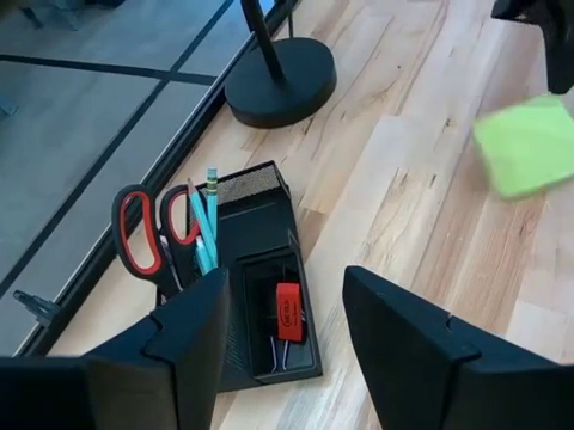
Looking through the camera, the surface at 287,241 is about 40.3 cm away.
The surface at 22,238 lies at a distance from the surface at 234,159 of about 188.6 cm.
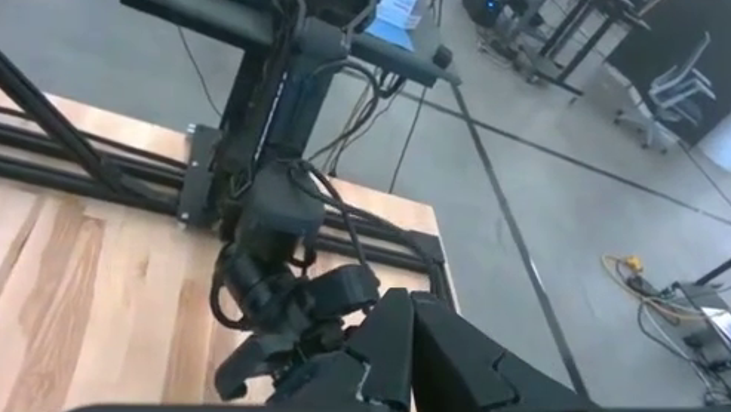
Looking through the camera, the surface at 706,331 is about 280.2 cm away.
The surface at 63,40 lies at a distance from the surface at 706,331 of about 374.1 cm.
